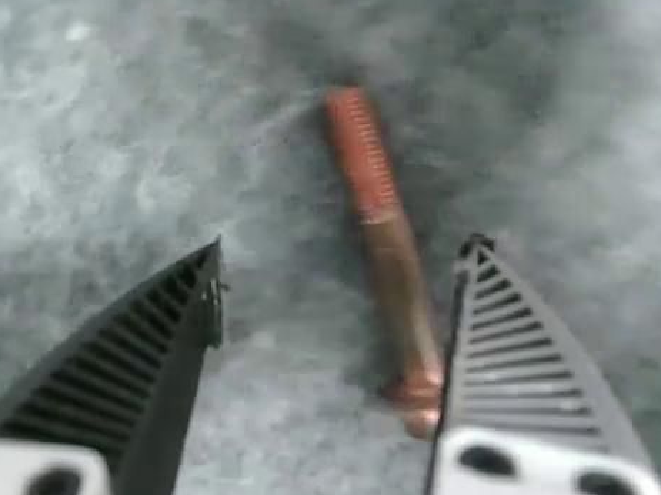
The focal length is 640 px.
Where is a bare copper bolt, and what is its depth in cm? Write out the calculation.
Pixel: (377, 227)
Endpoints: (350, 86), (426, 435)
Size in pixels = sqrt((426 - 350)^2 + (435 - 86)^2) = 357 px
Physical size ≈ 7.5 cm
Distance = focal length * physical size / size in pixels = 640 * 7.5 / 357 = 13.4 cm
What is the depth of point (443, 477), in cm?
7.1
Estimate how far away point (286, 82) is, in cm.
13.9
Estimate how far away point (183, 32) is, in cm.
14.0
